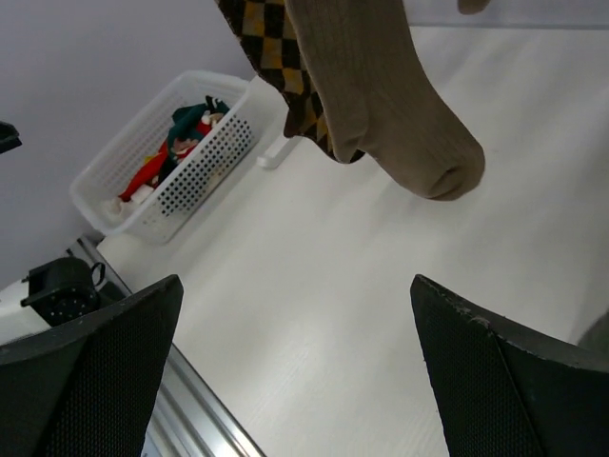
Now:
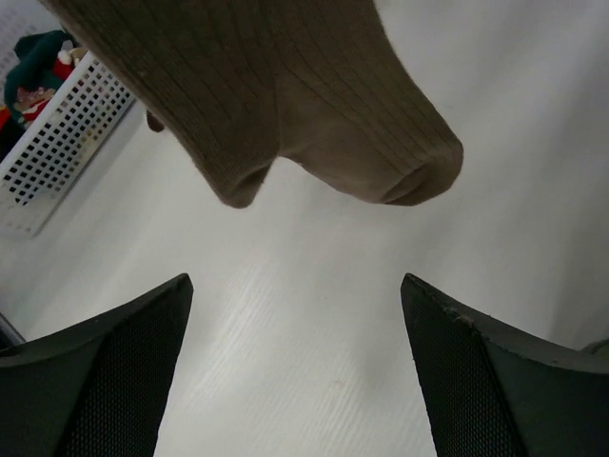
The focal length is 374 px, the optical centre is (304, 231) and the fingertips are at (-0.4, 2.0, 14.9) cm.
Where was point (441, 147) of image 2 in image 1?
[468, 148]
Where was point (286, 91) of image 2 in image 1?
[370, 102]
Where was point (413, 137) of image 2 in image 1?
[447, 138]
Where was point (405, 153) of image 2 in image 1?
[442, 150]
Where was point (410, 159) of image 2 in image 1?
[446, 155]
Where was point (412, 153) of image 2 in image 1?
[447, 150]
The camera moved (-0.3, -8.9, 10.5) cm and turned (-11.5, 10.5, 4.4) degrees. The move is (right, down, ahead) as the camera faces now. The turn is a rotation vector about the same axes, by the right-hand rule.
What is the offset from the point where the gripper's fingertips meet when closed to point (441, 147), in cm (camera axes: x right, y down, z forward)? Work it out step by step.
In image 1: (468, 148)
Lens distortion: small
With the camera's turn undone = (468, 148) rotated by (11.5, -10.5, -4.4) degrees = (390, 62)
Parallax in y = 62 - 147 = -85 px
Pixels from centre = 62 - 231 = -169 px
Depth = (focal length * move down - pixels from centre * move ahead) / parallax = (374 * (-8.9) - (-169) * 10.5) / (-85) = (-3328.6 - (-1774.5)) / (-85) = -1554.1 / (-85) = 18.3 cm
Right of the camera = (x - centre x) * depth / focal length = (441 - 304) * 18.3 / 374 = 6.7 cm
Down from the camera = (y - centre y) * depth / focal length = (147 - 231) * 18.3 / 374 = -4.1 cm
From the fingertips = (right, down, depth) - fingertips = (6.7, -4.1, 18.3) - (-0.4, 2.0, 14.9) = (7.1, -6.1, 3.4) cm
Would closing now pinch that exact spot? no
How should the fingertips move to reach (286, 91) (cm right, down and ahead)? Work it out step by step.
In image 1: (370, 102)
Lens distortion: small
With the camera's turn undone = (370, 102) rotated by (11.5, -10.5, -4.4) degrees = (290, 10)
Parallax in y = 10 - 91 = -81 px
Pixels from centre = 10 - 231 = -221 px
Depth = (focal length * move down - pixels from centre * move ahead) / parallax = (374 * (-8.9) - (-221) * 10.5) / (-81) = (-3328.6 - (-2320.5)) / (-81) = -1008.1 / (-81) = 12.4 cm
Right of the camera = (x - centre x) * depth / focal length = (286 - 304) * 12.4 / 374 = -0.6 cm
Down from the camera = (y - centre y) * depth / focal length = (91 - 231) * 12.4 / 374 = -4.6 cm
From the fingertips = (right, down, depth) - fingertips = (-0.6, -4.6, 12.4) - (-0.4, 2.0, 14.9) = (-0.2, -6.6, -2.5) cm
Would closing now pinch that exact spot? no
